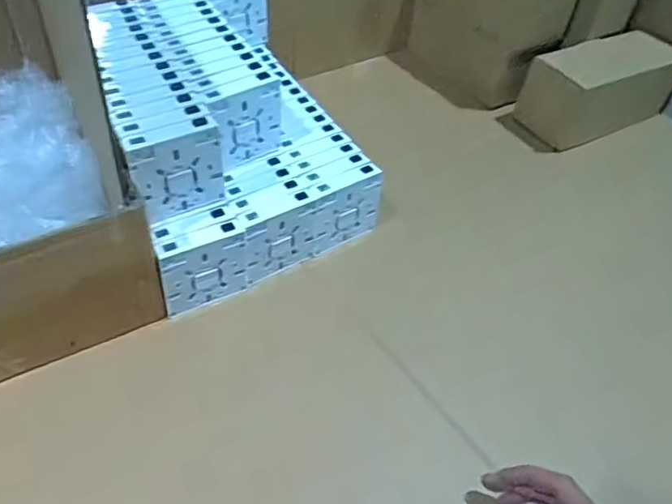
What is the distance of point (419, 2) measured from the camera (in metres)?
0.91

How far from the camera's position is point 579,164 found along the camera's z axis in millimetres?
801

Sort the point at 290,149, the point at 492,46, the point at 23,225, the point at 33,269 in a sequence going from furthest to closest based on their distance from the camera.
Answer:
the point at 492,46 → the point at 290,149 → the point at 23,225 → the point at 33,269

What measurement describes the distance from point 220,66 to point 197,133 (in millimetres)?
111

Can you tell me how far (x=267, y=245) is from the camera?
23.26 inches

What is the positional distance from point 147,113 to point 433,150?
51.6cm

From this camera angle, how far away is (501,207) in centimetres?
90.8

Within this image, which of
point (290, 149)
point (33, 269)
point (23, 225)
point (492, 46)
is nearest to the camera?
point (33, 269)

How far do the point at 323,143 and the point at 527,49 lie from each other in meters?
0.34

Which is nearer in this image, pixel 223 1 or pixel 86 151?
pixel 86 151

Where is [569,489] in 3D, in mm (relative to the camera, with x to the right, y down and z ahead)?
(162, 166, 411)

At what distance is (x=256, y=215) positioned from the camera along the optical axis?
56.4 centimetres

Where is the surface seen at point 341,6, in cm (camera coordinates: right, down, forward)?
(0.8, -38.0, 90.6)

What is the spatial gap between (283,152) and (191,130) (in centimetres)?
14.8

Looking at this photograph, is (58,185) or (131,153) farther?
(58,185)

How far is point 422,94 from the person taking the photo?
35.46 inches

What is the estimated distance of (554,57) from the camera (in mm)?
1032

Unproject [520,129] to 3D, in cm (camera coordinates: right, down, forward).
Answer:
(25.6, -17.1, 82.7)

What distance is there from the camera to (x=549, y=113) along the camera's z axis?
79.7cm

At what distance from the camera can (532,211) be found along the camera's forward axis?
889 mm

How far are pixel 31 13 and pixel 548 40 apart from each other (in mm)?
642

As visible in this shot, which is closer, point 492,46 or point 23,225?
point 23,225

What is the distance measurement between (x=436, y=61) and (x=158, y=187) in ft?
1.86
